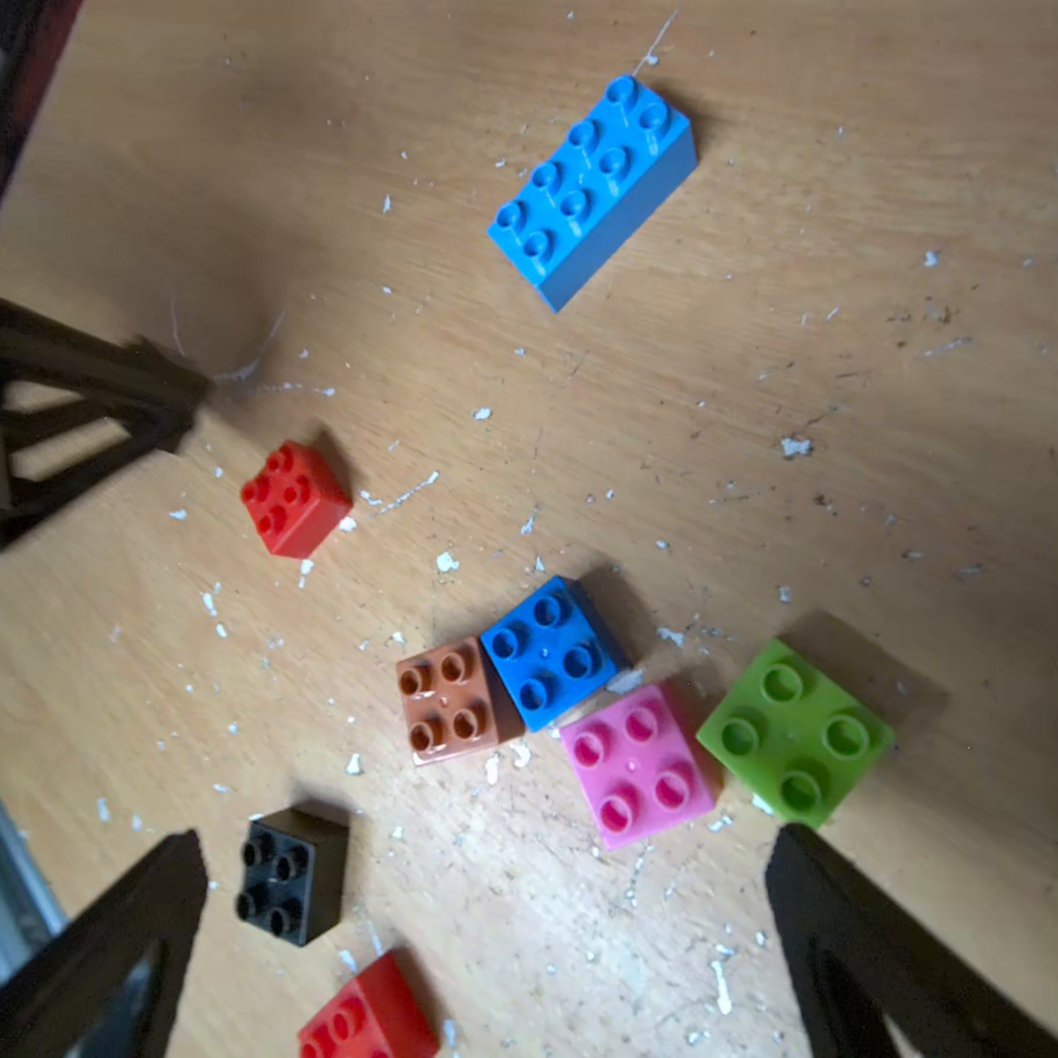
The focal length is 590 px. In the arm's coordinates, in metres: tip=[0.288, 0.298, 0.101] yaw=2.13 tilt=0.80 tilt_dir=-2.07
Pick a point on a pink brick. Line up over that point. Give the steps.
Pink brick: at (638, 763)
Where the gripper would land: (599, 781)
Gap right in the image ≈ 0.010 m
Gap up in the image ≈ 0.005 m
Image right, in the arm's axes = (cos(yaw), sin(yaw)) = (cos(2.13), sin(2.13)) = (-0.531, 0.848)
Image up, in the arm's axes = (-sin(yaw), cos(yaw)) = (-0.848, -0.531)
Move = gap right × image right + gap up × image up = 0.010 × (-0.531, 0.848) + 0.005 × (-0.848, -0.531) = (-0.010, 0.006) m
New position = tip + move = (0.288, 0.298) + (-0.010, 0.006) = (0.278, 0.304) m
Distance to move = √((-0.010)² + 0.006²) = 0.012 m
Lined up before the move (within 0.02 m)? 0.012 < 0.02, so yes
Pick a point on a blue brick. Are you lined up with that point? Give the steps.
Blue brick: at (554, 651)
Where the gripper would land: (599, 781)
Gap right in the image ≈ -0.013 m
Gap up in the image ≈ 0.033 m
Image right, in the arm's axes = (cos(yaw), sin(yaw)) = (cos(2.13), sin(2.13)) = (-0.531, 0.848)
Image up, in the arm's axes = (-sin(yaw), cos(yaw)) = (-0.848, -0.531)
Move = gap right × image right + gap up × image up = -0.013 × (-0.531, 0.848) + 0.033 × (-0.848, -0.531) = (-0.021, -0.029) m
New position = tip + move = (0.288, 0.298) + (-0.021, -0.029) = (0.267, 0.269) m
Distance to move = √((-0.021)² + (-0.029)²) = 0.036 m
Lined up (within 0.02 m)? 0.036 ≥ 0.02, so no
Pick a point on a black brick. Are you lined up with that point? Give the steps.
Black brick: at (294, 879)
Where the gripper would land: (599, 781)
Gap right in the image ≈ -0.105 m
Gap up in the image ≈ -0.038 m
Image right, in the arm's axes = (cos(yaw), sin(yaw)) = (cos(2.13), sin(2.13)) = (-0.531, 0.848)
Image up, in the arm's axes = (-sin(yaw), cos(yaw)) = (-0.848, -0.531)
Move = gap right × image right + gap up × image up = -0.105 × (-0.531, 0.848) + (-0.038) × (-0.848, -0.531) = (0.088, -0.069) m
New position = tip + move = (0.288, 0.298) + (0.088, -0.069) = (0.376, 0.229) m
Distance to move = √(0.088² + (-0.069)²) = 0.112 m
Lined up (within 0.02 m)? 0.112 ≥ 0.02, so no
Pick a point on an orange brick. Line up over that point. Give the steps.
Orange brick: at (454, 699)
Where the gripper would land: (599, 781)
Gap right in the image ≈ -0.046 m
Gap up in the image ≈ 0.018 m
Image right, in the arm's axes = (cos(yaw), sin(yaw)) = (cos(2.13), sin(2.13)) = (-0.531, 0.848)
Image up, in the arm's axes = (-sin(yaw), cos(yaw)) = (-0.848, -0.531)
Move = gap right × image right + gap up × image up = -0.046 × (-0.531, 0.848) + 0.018 × (-0.848, -0.531) = (0.009, -0.049) m
New position = tip + move = (0.288, 0.298) + (0.009, -0.049) = (0.297, 0.249) m
Distance to move = √(0.009² + (-0.049)²) = 0.050 m
Lined up before the move (within 0.02 m)? 0.050 ≥ 0.02, so no
